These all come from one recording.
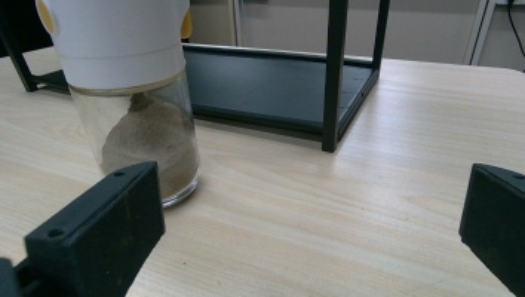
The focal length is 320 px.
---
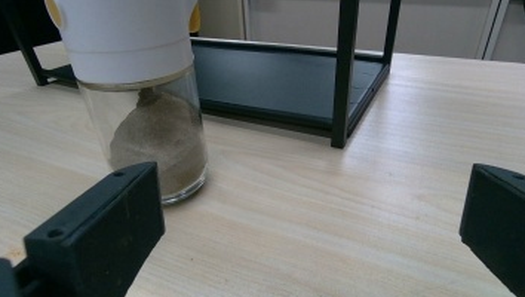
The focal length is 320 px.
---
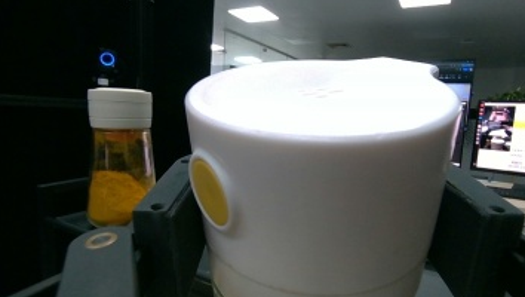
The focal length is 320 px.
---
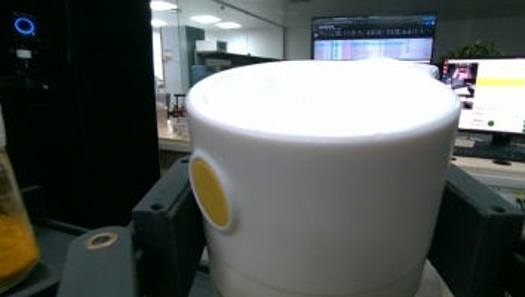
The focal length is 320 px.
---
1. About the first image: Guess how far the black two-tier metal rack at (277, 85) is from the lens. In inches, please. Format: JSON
{"value_in": 18.6}
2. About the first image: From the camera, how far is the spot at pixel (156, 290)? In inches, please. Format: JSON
{"value_in": 7.7}
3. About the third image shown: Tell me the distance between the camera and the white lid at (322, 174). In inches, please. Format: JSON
{"value_in": 2.1}
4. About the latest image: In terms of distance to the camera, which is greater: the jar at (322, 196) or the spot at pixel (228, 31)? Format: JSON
{"value": "spot at pixel (228, 31)"}
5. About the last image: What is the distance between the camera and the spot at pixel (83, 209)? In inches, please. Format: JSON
{"value_in": 48.0}
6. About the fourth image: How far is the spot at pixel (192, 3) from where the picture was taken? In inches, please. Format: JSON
{"value_in": 200.2}
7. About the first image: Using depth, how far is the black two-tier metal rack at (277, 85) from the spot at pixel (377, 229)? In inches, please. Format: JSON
{"value_in": 11.5}
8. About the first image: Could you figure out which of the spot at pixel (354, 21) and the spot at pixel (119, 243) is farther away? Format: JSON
{"value": "spot at pixel (354, 21)"}
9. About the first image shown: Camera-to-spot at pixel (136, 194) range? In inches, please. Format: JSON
{"value_in": 3.2}
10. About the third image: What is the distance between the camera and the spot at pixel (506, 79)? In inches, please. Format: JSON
{"value_in": 203.9}
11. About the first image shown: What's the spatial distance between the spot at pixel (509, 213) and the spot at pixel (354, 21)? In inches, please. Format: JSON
{"value_in": 58.4}
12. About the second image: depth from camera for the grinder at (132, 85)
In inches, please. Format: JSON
{"value_in": 8.3}
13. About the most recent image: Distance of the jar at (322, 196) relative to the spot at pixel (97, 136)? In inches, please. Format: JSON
{"value_in": 50.5}
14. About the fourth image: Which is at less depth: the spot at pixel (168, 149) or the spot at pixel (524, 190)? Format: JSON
{"value": "spot at pixel (524, 190)"}
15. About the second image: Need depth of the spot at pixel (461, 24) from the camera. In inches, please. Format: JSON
{"value_in": 47.8}
